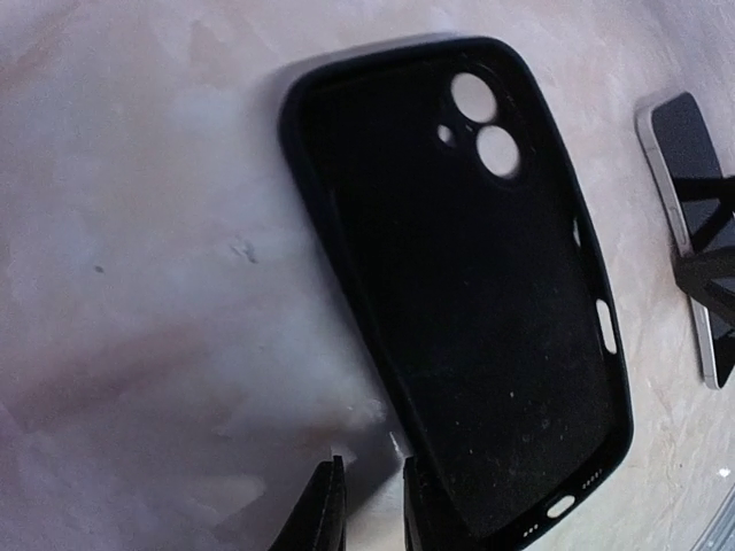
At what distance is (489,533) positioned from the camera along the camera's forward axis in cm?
11.1

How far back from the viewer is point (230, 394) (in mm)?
89

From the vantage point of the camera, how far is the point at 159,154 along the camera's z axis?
8.4cm

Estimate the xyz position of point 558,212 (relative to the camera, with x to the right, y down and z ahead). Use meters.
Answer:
(0.060, -0.020, 0.118)

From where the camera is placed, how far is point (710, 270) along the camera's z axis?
0.127 m

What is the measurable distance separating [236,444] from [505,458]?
0.079 meters

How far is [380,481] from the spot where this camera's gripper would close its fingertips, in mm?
8

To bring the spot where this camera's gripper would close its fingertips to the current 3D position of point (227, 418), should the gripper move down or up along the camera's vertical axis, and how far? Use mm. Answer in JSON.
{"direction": "up", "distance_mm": 17}

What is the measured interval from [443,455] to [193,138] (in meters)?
0.106

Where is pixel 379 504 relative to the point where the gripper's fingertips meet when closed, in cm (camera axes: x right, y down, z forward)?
(0.2, 1.3, 0.6)

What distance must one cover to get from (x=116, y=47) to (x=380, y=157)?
7.7 cm

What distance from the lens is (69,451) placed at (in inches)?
2.96

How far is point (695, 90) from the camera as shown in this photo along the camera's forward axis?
164 mm

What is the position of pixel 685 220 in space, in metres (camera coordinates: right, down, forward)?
(0.139, -0.024, 0.139)

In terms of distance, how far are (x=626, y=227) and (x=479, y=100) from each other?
0.252 feet

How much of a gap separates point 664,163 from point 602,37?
0.201 ft

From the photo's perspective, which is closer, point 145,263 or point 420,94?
point 145,263

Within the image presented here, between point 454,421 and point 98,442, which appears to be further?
point 454,421

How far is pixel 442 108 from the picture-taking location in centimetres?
10.6

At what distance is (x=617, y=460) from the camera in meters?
0.126

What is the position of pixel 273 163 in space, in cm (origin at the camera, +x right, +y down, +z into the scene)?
(-2.3, -2.7, 9.3)

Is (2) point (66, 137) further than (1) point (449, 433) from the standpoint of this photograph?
No

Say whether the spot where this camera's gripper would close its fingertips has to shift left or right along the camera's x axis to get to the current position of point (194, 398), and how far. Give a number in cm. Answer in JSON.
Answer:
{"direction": "left", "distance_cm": 4.2}

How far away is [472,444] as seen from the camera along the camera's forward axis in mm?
108

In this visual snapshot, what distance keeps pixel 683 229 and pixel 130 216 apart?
0.662ft
